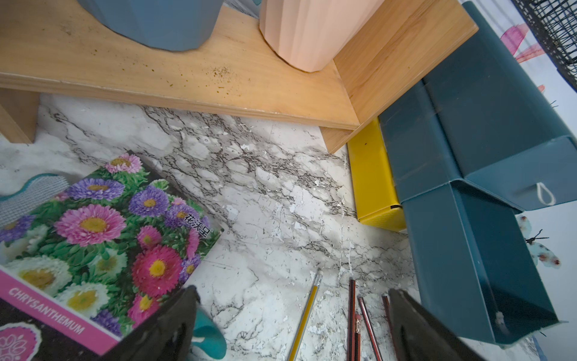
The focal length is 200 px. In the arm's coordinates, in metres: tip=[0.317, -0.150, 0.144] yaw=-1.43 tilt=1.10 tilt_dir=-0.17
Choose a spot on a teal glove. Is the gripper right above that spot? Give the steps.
Teal glove: at (209, 337)
Spot straight below the gripper: (220, 306)
Gap right in the image ≈ -0.008 m
Gap up in the image ≈ -0.021 m
Image right, in the arm's axes = (cos(yaw), sin(yaw)) = (cos(-1.43), sin(-1.43)) = (0.140, -0.990)
Image up, in the arm's axes = (-sin(yaw), cos(yaw)) = (0.990, 0.140)
Move = gap right × image right + gap up × image up = -0.008 × (0.140, -0.990) + (-0.021) × (0.990, 0.140) = (-0.022, 0.005) m
Target = tip + move = (0.317, -0.150) + (-0.022, 0.005) = (0.295, -0.145) m
Length of the move = √((-0.022)² + 0.005²) = 0.023 m
Lined up (within 0.02 m)? 0.023 ≥ 0.02, so no
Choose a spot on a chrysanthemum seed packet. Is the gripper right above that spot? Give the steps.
Chrysanthemum seed packet: at (94, 237)
Spot straight below the gripper: (220, 306)
Gap right in the image ≈ -0.104 m
Gap up in the image ≈ 0.040 m
Image right, in the arm's axes = (cos(yaw), sin(yaw)) = (cos(-1.43), sin(-1.43)) = (0.140, -0.990)
Image up, in the arm's axes = (-sin(yaw), cos(yaw)) = (0.990, 0.140)
Move = gap right × image right + gap up × image up = -0.104 × (0.140, -0.990) + 0.040 × (0.990, 0.140) = (0.025, 0.109) m
Target = tip + move = (0.317, -0.150) + (0.025, 0.109) = (0.342, -0.041) m
Length of the move = √(0.025² + 0.109²) = 0.112 m
Lined up (within 0.02 m)? 0.112 ≥ 0.02, so no
